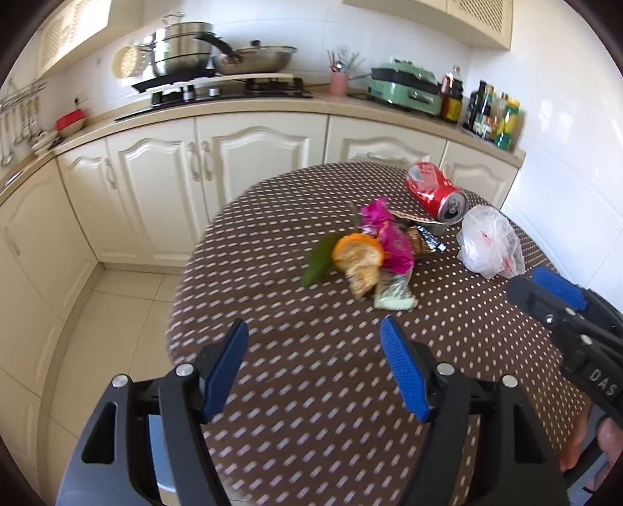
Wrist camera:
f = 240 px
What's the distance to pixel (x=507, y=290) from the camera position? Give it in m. 0.219 metres
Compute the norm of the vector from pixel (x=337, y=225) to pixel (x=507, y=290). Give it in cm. 22.9 centimetres
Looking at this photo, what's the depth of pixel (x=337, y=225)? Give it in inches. 10.7 inches
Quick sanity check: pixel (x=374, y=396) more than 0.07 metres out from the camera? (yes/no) yes
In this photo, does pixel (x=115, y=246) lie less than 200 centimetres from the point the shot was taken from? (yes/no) yes
